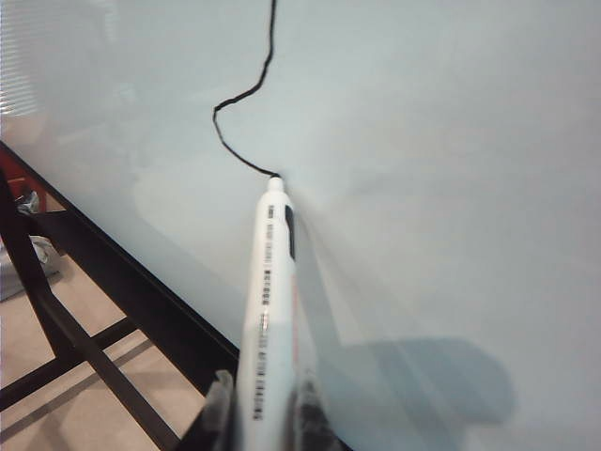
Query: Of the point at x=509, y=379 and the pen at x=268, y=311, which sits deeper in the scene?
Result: The point at x=509, y=379.
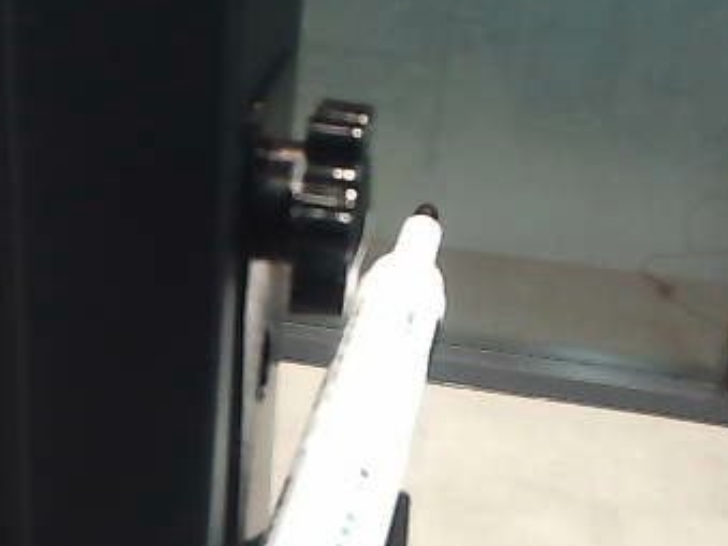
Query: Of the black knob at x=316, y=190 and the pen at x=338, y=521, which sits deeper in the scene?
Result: The pen.
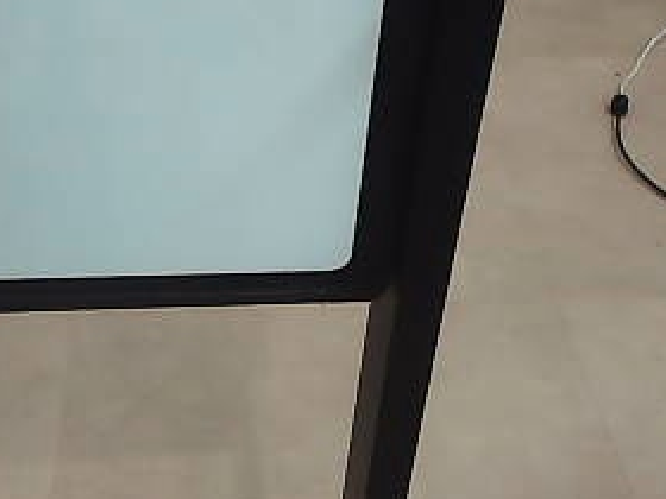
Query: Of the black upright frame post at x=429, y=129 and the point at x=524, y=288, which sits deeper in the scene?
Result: The point at x=524, y=288.
